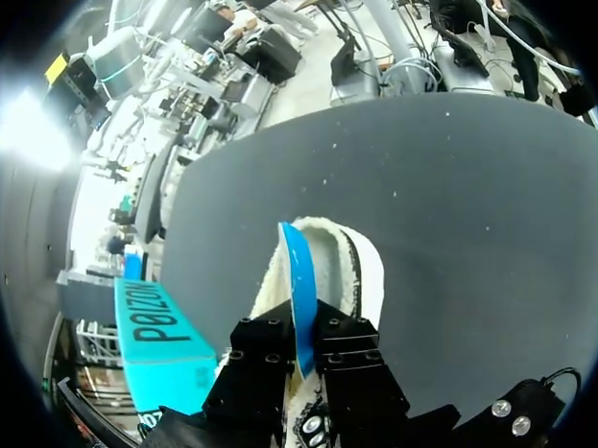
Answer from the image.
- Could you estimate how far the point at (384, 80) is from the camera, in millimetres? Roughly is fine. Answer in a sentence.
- In this image, the depth of the point at (384, 80) is roughly 642 mm.
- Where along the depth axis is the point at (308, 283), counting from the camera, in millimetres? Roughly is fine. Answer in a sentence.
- The camera sees the point at (308, 283) at a depth of 96 mm.
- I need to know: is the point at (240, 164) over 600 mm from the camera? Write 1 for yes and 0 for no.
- 0
